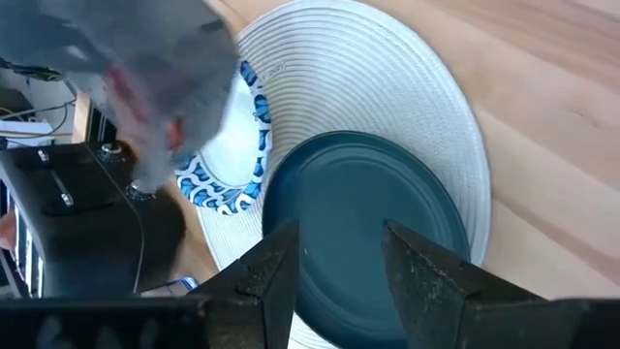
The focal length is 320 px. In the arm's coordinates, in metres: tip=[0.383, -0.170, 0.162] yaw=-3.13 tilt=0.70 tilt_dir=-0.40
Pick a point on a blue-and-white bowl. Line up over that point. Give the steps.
Blue-and-white bowl: at (220, 175)
Spot straight below the gripper: (446, 192)
Error right in the image ≈ -0.275 m
Error up in the image ≈ -0.004 m
Image right, in the arm's axes = (cos(yaw), sin(yaw)) = (cos(-3.13), sin(-3.13)) = (-1.000, -0.012)
Image up, in the arm's axes = (-sin(yaw), cos(yaw)) = (0.012, -1.000)
Move = error right · image right + error up · image up = -0.275 · (-1.000, -0.012) + (-0.004) · (0.012, -1.000) = (0.275, 0.007) m
Target = tip + move = (0.383, -0.170) + (0.275, 0.007) = (0.658, -0.163) m
Distance to move = √(0.275² + 0.007²) = 0.275 m
Lined up before moving (within 0.02 m)? 0.275 ≥ 0.02, so no
